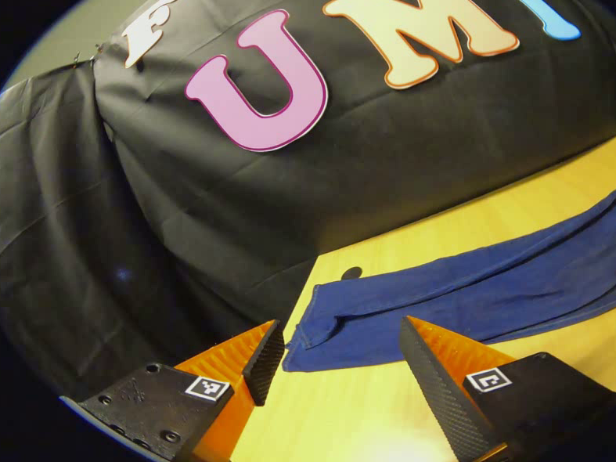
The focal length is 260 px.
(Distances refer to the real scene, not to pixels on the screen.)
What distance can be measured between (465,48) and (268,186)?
0.538m

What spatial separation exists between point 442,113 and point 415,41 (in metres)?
0.169

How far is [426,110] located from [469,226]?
10.66 inches

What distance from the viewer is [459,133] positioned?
38.1cm

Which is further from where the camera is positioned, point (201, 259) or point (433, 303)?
point (201, 259)

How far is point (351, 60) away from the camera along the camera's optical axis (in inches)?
13.76

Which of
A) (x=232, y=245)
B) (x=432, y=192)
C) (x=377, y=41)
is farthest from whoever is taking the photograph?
(x=232, y=245)

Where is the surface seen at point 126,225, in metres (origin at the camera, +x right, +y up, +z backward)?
(-0.584, 0.011, -0.647)

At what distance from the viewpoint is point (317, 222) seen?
58.4cm

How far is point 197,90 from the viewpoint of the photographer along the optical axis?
451mm

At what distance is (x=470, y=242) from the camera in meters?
0.386

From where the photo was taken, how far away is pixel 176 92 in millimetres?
468

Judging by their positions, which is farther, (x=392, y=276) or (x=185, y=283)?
(x=185, y=283)

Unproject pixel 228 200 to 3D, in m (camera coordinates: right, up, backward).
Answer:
(-0.200, 0.083, -0.603)

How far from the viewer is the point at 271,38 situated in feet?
1.138

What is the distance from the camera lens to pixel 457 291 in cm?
30.0

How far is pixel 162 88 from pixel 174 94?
55 millimetres
